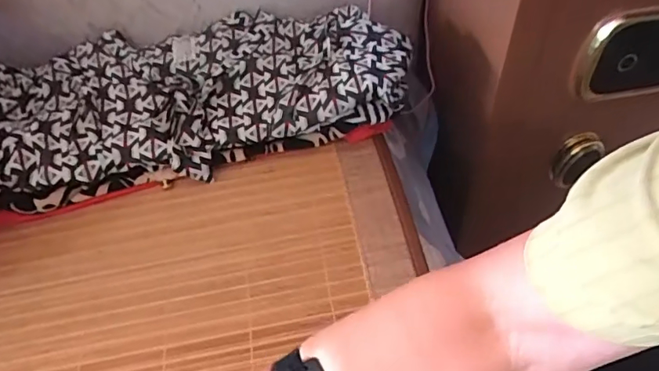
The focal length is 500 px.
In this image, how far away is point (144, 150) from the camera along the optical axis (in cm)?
50.7

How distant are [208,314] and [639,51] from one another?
1.835ft

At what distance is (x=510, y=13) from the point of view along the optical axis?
709mm

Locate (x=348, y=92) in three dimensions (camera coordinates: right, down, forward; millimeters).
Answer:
(20, -97, 528)

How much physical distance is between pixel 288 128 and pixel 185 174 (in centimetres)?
11.6

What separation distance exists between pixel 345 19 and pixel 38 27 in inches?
14.64

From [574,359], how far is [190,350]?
290 millimetres

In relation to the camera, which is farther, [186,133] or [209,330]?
[186,133]

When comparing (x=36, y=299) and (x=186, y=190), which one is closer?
(x=36, y=299)

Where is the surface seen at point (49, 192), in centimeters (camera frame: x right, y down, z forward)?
(-27.9, 0.7, 50.4)

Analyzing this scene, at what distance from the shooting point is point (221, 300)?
44.5 cm

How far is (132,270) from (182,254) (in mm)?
47

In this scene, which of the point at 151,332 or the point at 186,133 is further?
the point at 186,133

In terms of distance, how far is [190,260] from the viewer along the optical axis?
1.546 feet

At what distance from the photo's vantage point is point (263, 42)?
0.605 metres

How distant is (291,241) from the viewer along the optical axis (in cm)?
47.6

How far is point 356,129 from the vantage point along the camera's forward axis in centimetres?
54.7

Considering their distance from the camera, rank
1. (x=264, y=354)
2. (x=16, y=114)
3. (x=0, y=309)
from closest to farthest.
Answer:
(x=264, y=354) < (x=0, y=309) < (x=16, y=114)

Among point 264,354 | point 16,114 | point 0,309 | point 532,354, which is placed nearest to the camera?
point 532,354

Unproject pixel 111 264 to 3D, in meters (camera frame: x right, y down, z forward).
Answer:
(-0.205, 0.074, 0.475)

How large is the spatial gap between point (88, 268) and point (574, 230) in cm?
41.9

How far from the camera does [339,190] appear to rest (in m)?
0.513

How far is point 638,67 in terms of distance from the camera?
60.4 centimetres
